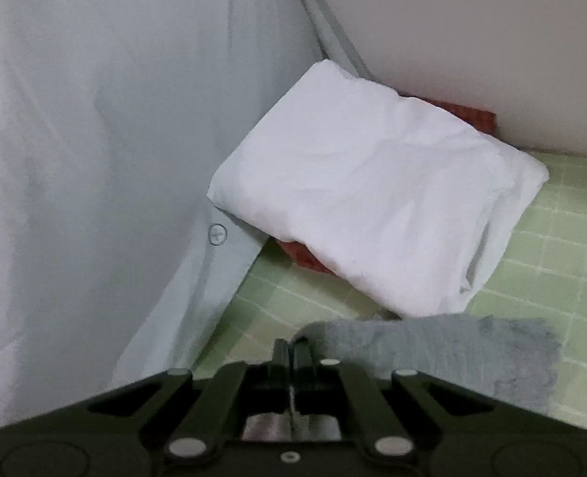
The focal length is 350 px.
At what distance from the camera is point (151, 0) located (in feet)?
0.990

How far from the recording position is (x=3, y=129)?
23.2 centimetres

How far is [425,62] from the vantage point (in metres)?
0.383

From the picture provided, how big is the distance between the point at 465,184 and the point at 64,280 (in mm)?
397

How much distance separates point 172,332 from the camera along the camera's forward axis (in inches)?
16.85

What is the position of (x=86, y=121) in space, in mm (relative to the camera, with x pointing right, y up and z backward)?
(-202, 117, -289)

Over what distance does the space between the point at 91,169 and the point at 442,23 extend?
40.8cm

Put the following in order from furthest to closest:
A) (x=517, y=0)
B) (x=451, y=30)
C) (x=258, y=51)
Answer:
(x=258, y=51) → (x=451, y=30) → (x=517, y=0)

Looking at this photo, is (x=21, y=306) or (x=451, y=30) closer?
(x=21, y=306)

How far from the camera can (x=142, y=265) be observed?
0.384 m

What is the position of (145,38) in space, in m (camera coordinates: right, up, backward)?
(-0.157, 0.216, -0.309)

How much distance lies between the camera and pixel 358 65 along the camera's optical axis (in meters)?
0.450

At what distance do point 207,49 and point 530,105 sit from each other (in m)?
0.381

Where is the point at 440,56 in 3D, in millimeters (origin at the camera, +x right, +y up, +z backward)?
(178, 223, -361)

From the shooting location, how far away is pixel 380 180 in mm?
327

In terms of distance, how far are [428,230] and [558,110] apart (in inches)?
9.26

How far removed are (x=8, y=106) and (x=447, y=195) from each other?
1.356 ft

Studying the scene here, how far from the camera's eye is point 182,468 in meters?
0.046

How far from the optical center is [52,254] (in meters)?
0.287

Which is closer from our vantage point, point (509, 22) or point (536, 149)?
point (509, 22)

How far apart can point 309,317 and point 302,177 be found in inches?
6.22

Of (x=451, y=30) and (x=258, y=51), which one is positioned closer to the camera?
(x=451, y=30)

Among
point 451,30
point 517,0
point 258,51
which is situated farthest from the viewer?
point 258,51
